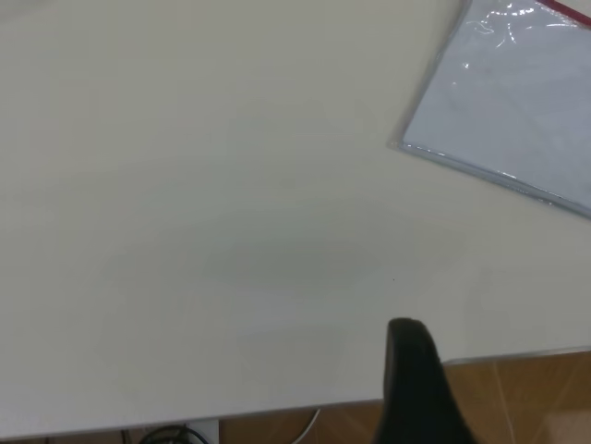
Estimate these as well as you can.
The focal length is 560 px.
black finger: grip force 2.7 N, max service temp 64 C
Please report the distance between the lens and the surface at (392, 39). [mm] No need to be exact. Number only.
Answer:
608
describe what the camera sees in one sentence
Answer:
A pale flat surface with a clear plastic pouch with a red strip at the top right, a dark gripper finger at the bottom, and a brown floor and some cables past the edge.
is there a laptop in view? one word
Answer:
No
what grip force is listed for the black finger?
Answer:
The listed grip force is 2.7 N.
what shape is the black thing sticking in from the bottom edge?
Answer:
It's long and narrow with a rounded tip.
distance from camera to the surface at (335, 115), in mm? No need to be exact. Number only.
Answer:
569
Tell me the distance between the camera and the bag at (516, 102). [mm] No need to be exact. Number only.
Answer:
567
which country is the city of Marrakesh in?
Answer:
Marrakesh is in Morocco.
